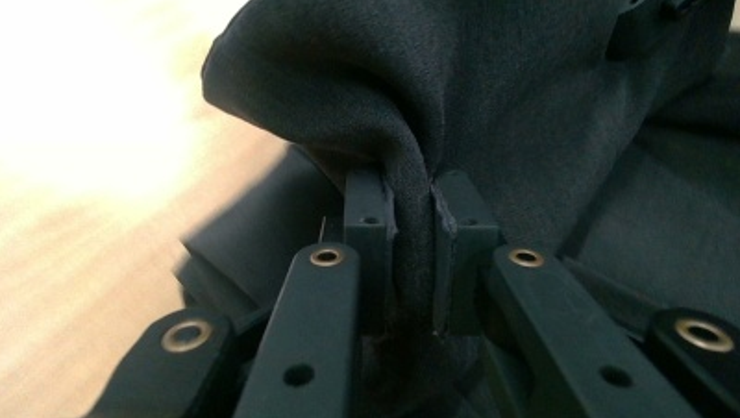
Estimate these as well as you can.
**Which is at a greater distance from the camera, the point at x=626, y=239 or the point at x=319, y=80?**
The point at x=626, y=239 is farther.

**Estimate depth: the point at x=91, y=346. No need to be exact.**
I'd say 16 centimeters.

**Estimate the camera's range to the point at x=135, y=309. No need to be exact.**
The point at x=135, y=309 sits about 17 centimeters away.

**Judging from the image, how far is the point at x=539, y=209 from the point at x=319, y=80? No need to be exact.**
It comes to 10 centimeters.

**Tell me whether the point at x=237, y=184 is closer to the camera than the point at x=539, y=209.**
No

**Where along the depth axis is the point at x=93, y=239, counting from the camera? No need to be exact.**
The depth is 19 centimeters.

